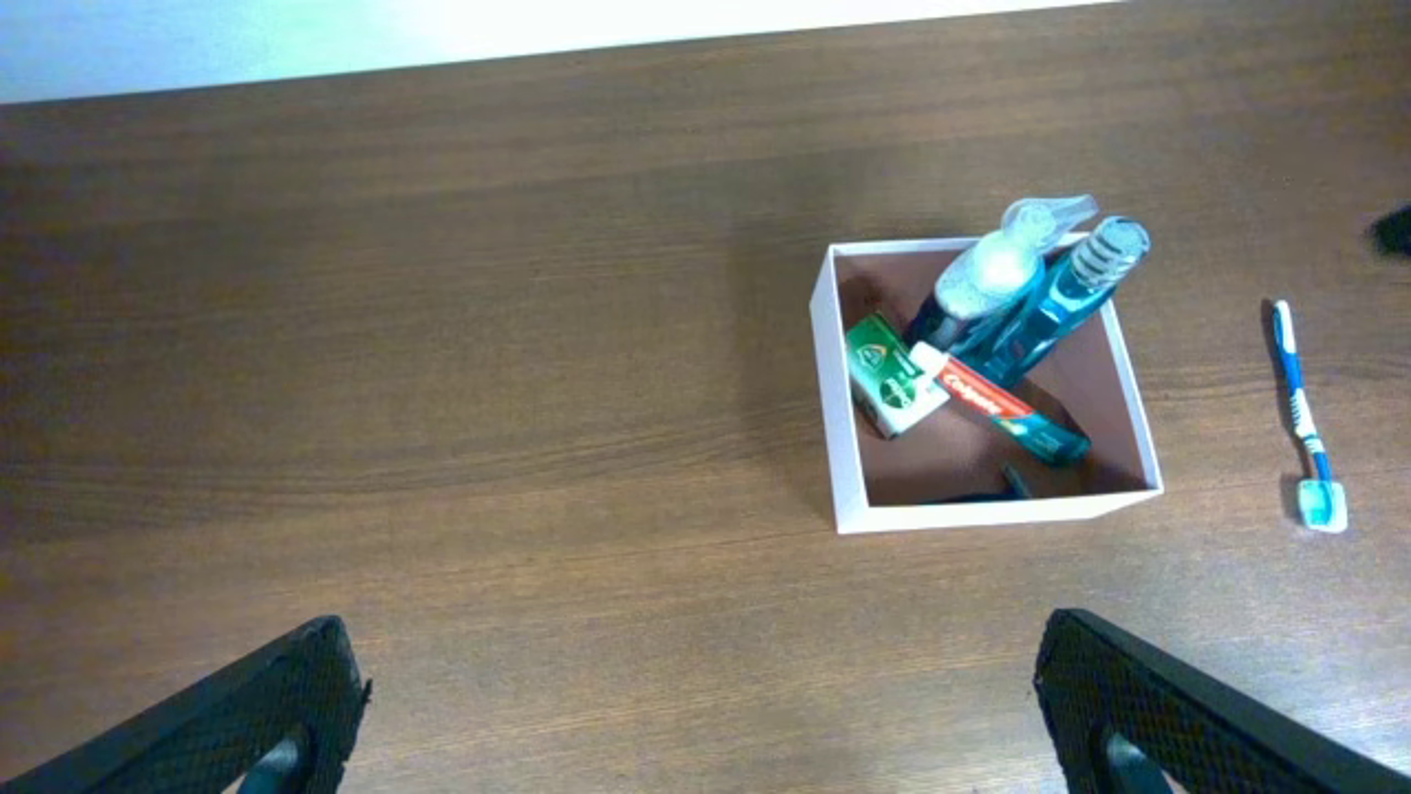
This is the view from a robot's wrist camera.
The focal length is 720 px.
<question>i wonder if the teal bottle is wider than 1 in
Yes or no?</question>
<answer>yes</answer>
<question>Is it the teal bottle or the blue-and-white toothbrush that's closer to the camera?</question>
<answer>the teal bottle</answer>
